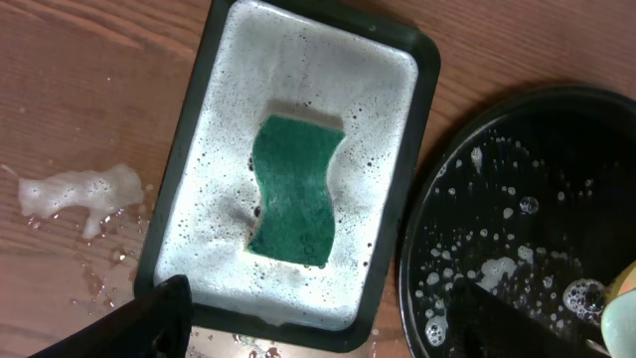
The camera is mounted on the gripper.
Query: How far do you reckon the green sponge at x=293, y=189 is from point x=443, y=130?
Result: 16 centimetres
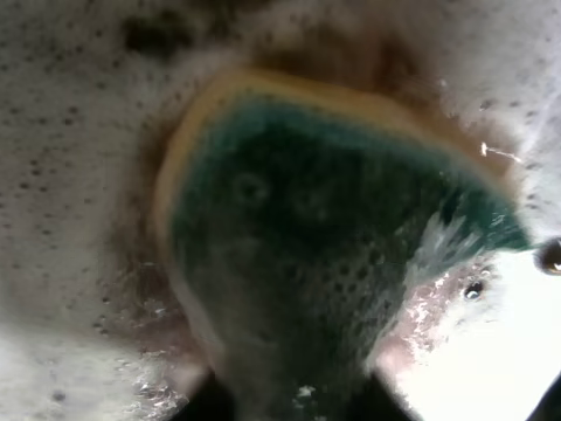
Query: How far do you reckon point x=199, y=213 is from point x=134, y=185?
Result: 1 centimetre
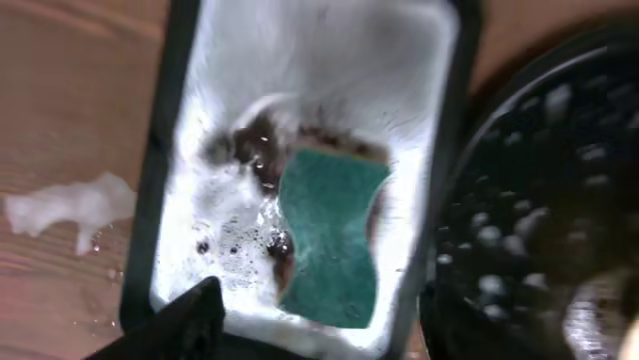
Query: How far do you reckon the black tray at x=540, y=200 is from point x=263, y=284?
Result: 21 centimetres
